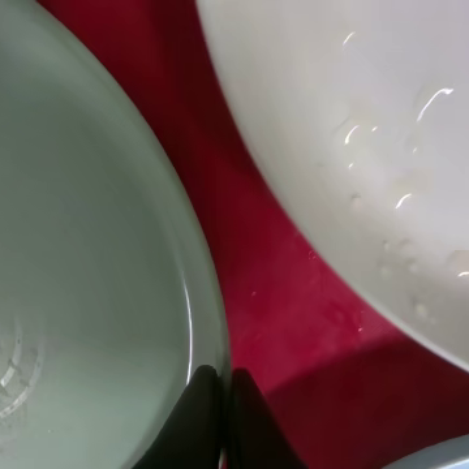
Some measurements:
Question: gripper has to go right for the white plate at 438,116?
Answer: yep

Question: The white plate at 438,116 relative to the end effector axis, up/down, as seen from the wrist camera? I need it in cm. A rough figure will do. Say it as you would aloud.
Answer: up by six centimetres

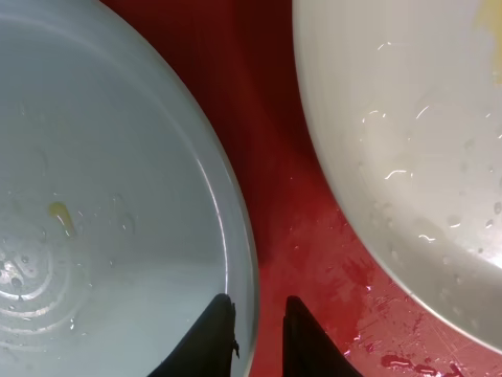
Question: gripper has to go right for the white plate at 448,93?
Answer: yep

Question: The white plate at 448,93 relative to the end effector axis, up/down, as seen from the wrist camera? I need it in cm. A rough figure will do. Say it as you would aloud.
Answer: up by six centimetres

